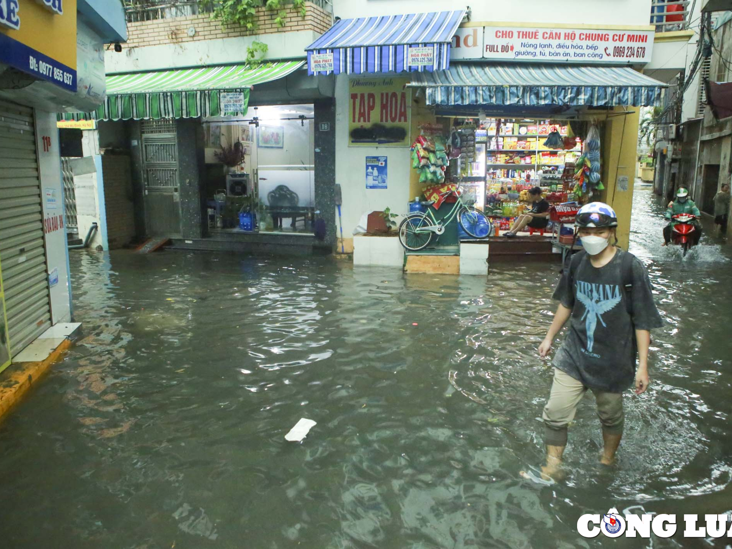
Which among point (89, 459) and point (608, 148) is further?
point (608, 148)

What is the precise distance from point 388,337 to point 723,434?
343cm

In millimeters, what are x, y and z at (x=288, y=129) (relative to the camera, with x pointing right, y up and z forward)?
(-1813, 3407, 12901)

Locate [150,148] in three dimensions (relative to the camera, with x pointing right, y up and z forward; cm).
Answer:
(-546, 319, 1389)

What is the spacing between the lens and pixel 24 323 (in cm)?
583

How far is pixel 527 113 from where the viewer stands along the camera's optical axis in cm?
1179

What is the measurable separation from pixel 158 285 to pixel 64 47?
5259 millimetres

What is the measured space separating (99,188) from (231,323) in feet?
26.3

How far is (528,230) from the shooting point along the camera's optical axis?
12052 mm

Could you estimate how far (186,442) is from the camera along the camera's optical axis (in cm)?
416

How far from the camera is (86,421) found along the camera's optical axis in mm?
4534

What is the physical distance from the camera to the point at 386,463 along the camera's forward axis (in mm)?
3874

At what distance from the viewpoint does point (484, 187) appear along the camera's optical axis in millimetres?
12194

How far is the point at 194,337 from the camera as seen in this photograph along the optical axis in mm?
6606

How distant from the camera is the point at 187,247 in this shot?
13763 mm

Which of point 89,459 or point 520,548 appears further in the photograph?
point 89,459

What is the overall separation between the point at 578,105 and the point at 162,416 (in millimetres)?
8993

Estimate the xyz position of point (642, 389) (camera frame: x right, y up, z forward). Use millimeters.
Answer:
(1718, -713, 3374)

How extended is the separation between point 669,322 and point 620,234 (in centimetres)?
521

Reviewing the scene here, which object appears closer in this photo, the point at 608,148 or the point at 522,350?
the point at 522,350

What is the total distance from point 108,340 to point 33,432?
2.26 meters

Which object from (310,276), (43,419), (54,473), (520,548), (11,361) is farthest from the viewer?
(310,276)

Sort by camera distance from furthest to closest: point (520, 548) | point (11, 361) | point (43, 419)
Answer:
point (11, 361) > point (43, 419) > point (520, 548)
